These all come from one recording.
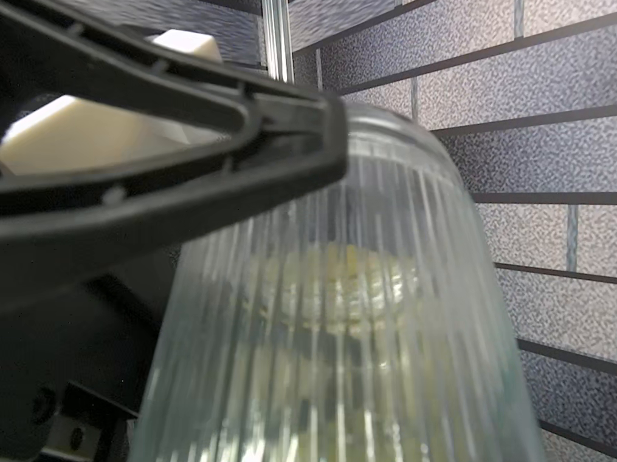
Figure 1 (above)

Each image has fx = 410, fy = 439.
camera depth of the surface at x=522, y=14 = 467 millimeters
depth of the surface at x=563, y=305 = 466 millimeters
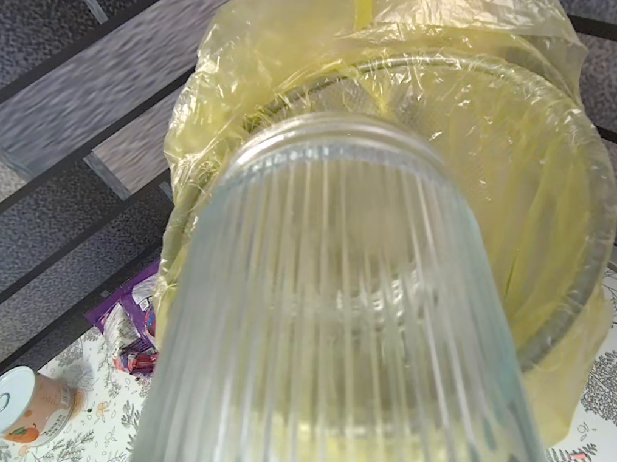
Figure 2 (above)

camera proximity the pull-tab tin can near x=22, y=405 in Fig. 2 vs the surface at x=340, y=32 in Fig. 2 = the surface at x=340, y=32 in Fig. 2
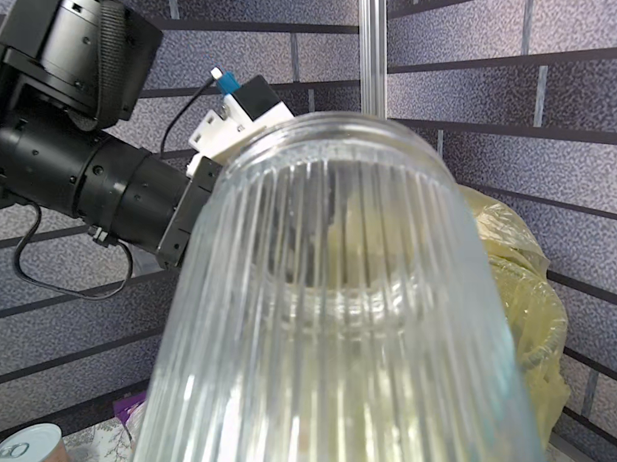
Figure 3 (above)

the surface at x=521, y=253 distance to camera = 409 millimeters
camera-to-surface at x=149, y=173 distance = 273 millimeters
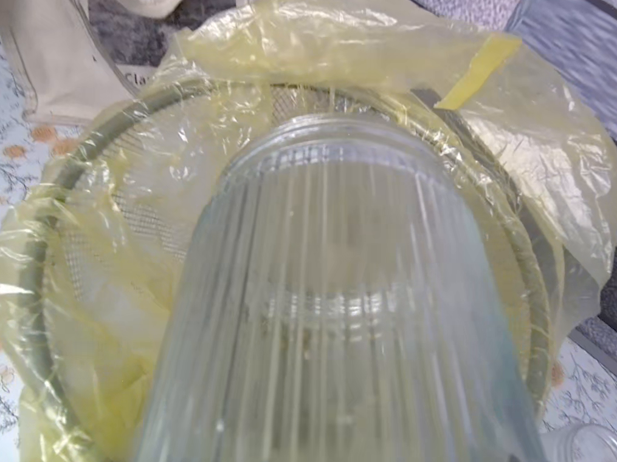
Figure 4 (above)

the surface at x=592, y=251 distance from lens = 200 millimeters
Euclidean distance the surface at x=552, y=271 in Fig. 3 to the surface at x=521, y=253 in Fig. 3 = 177 millimeters
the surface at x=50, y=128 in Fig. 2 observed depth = 503 millimeters
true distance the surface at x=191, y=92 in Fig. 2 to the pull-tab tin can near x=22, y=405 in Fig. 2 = 446 millimeters
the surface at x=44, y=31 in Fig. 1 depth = 70 millimeters
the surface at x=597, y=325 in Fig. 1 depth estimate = 441 millimeters
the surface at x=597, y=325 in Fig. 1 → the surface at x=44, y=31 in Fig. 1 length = 541 millimeters
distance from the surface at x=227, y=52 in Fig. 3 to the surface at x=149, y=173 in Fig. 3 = 429 millimeters
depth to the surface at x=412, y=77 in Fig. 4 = 206 millimeters
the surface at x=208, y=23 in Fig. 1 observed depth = 717 millimeters
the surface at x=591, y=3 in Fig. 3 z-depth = 443 millimeters
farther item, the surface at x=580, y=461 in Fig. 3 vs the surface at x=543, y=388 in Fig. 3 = the surface at x=580, y=461 in Fig. 3
